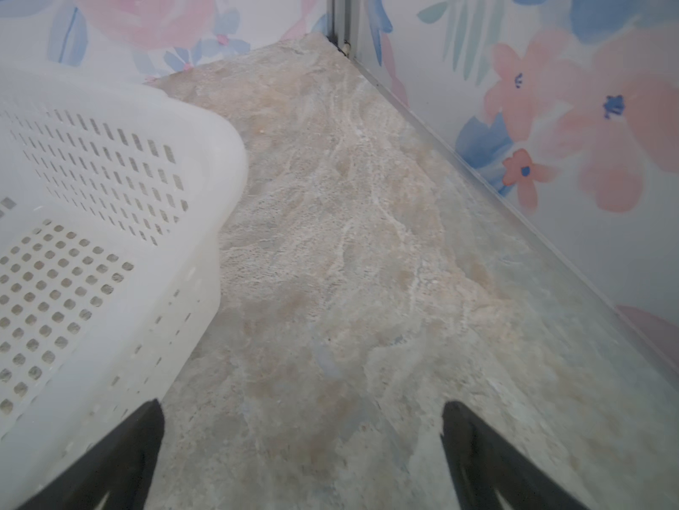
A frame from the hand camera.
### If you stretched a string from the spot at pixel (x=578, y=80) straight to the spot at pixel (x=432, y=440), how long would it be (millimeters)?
approx. 220 mm

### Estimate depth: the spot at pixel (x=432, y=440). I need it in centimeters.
approx. 15.5 cm

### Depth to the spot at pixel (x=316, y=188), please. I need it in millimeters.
approx. 237 mm

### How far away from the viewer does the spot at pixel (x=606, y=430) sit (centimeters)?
approx. 16.5 cm

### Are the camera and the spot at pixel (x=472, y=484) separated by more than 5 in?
no

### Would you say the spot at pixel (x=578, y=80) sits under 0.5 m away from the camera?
yes

